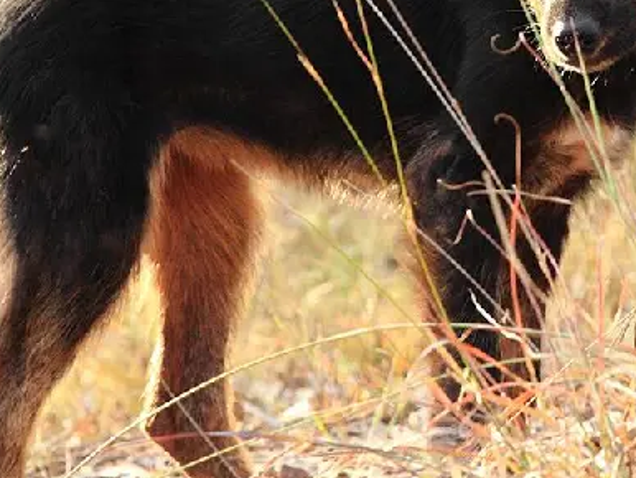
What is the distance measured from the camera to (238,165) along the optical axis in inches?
187

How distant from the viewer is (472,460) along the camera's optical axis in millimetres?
3224

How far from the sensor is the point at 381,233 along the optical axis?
25.4 ft

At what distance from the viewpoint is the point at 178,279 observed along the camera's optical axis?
5.24m

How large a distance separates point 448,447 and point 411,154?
131 centimetres

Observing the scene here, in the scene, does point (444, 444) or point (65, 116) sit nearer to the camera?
point (444, 444)

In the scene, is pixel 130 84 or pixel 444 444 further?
pixel 130 84

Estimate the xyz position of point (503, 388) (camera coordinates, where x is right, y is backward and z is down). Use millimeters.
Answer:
(362, -3338, 290)

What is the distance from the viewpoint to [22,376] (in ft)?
15.3

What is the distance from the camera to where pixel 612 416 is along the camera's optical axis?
10.4ft

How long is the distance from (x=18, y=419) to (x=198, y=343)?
774 millimetres

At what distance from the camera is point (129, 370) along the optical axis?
6.30 meters

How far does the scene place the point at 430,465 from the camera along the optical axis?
3.07 metres

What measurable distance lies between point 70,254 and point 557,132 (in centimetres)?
135

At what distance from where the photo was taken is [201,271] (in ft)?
17.2

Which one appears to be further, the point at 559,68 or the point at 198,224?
the point at 198,224

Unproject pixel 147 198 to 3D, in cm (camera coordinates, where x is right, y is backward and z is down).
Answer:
(-47, -469, -11)

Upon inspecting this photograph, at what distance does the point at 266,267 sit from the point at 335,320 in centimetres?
63

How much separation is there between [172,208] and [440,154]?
976mm

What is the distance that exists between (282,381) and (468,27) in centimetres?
214

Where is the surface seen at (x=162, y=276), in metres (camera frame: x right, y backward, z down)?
(-0.47, -5.24, 0.11)
